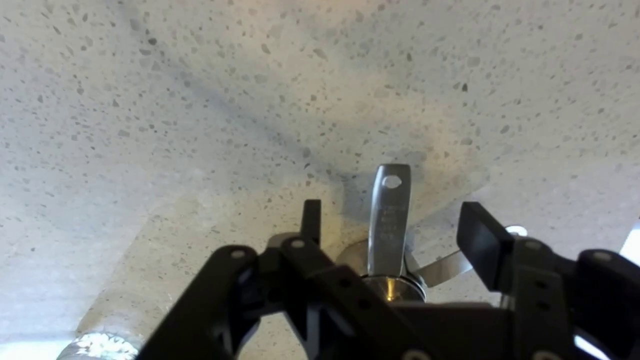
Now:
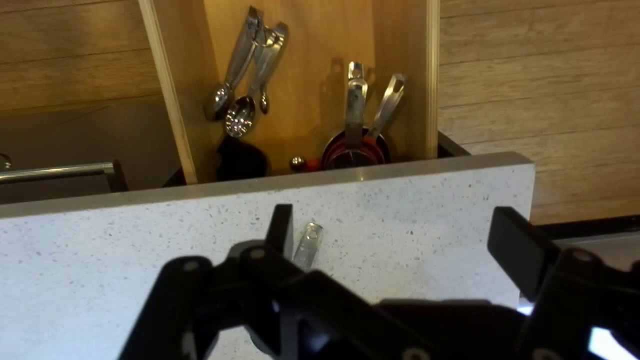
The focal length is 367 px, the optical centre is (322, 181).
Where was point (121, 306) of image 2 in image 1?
out of view
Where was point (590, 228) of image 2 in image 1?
out of view
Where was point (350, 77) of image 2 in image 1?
out of view
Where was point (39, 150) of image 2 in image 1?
out of view
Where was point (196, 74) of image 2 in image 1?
out of view
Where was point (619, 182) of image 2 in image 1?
out of view
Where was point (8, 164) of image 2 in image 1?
out of view
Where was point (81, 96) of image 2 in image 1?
out of view
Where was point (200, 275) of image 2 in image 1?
on the gripper
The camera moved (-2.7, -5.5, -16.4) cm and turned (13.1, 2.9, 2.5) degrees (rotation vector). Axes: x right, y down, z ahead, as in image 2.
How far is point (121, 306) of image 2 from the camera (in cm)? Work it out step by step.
Same point in image 1: out of view, so can't triangulate
Estimated depth: about 36.3 cm
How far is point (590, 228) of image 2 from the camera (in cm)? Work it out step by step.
Same point in image 1: out of view, so can't triangulate
Estimated depth: about 147.2 cm
